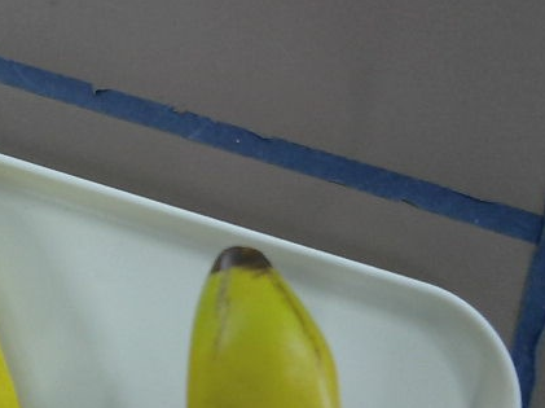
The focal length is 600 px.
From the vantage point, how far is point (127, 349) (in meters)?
0.20

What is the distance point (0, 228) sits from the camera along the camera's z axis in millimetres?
208

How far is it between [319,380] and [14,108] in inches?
6.01

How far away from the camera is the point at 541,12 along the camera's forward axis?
21.9cm

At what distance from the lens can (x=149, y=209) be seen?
0.20m

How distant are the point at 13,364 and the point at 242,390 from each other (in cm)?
10.8

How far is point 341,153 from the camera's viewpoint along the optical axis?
21.2cm

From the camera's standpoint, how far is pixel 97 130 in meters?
0.21

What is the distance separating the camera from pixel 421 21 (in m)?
0.22

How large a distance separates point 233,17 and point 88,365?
13.4 centimetres

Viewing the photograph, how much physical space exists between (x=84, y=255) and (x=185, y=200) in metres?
0.04

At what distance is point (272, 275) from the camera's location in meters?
0.14

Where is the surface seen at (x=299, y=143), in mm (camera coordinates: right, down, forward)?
(9, -21, 213)

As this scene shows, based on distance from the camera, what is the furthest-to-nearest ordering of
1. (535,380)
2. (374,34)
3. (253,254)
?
(374,34), (535,380), (253,254)

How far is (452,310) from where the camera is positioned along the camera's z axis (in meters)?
0.20

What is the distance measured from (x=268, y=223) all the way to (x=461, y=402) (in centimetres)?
8.2

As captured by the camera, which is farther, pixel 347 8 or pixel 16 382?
pixel 347 8

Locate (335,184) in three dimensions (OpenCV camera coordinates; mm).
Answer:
(22, -7, 210)

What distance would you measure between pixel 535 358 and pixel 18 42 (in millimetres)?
212

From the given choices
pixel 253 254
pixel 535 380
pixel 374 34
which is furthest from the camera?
pixel 374 34

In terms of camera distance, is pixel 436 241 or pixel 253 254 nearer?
pixel 253 254

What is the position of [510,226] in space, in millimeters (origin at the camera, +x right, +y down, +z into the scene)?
(79, 7, 207)
